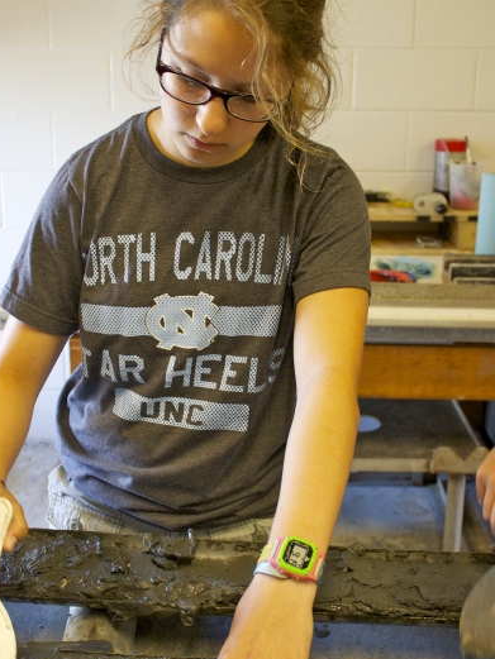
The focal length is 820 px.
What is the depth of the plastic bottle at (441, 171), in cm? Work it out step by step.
Opposite edges: (451, 138), (448, 197)
Physical size ≈ 19.5 cm
Size in the image = √((451 − 448)² + (197 − 138)²) = 59 px
Distance = focal length × physical size ÷ size in the image = 820 × 19.5 ÷ 59 = 271.0 cm
